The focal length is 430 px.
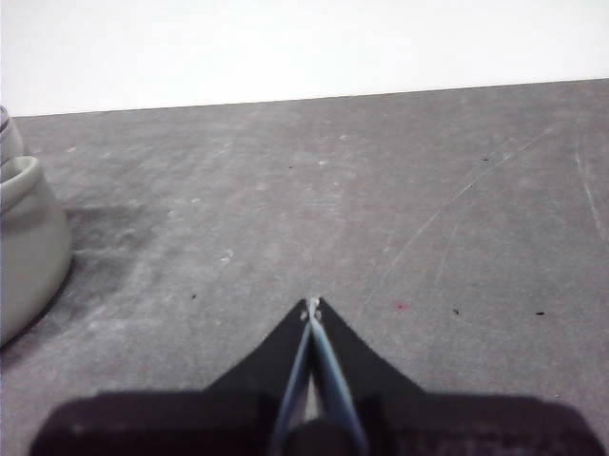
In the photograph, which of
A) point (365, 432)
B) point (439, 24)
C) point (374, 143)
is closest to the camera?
point (365, 432)

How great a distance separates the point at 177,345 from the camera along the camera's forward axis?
0.295 metres

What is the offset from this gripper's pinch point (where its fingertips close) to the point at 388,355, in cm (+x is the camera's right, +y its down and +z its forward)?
(4.8, 5.5, 13.4)

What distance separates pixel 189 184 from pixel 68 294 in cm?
19.6

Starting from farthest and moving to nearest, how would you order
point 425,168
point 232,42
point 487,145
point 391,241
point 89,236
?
point 232,42 → point 487,145 → point 425,168 → point 89,236 → point 391,241

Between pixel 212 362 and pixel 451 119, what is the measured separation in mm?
471

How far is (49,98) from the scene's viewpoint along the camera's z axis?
85.3 cm

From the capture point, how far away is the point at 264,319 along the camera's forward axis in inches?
12.06

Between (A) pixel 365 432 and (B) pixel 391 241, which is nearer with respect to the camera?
(A) pixel 365 432

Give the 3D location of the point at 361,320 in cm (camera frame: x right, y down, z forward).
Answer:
(3.4, 6.5, 29.5)

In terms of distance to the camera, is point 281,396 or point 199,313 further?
point 199,313

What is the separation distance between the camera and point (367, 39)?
69.9cm

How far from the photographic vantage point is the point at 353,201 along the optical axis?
43.3 cm

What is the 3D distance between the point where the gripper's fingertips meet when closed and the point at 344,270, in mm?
211

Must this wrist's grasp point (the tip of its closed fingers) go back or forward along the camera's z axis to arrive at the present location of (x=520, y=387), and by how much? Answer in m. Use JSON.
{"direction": "forward", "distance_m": 0.105}

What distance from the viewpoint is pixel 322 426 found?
0.277ft

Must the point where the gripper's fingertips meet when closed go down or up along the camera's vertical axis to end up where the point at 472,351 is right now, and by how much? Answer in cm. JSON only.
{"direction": "down", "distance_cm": 5.1}

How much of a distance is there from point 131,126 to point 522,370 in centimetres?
69.2

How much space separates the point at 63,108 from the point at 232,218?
0.638 metres

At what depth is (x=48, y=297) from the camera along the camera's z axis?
32.4 cm

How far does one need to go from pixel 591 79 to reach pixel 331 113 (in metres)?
0.411

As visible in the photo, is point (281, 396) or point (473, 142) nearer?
point (281, 396)

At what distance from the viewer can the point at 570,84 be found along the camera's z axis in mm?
668

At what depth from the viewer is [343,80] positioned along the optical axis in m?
0.741

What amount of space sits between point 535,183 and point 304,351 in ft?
1.293

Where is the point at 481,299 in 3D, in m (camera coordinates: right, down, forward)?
(0.118, 0.051, 0.299)

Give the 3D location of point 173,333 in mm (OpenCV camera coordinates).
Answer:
(-98, 76, 305)
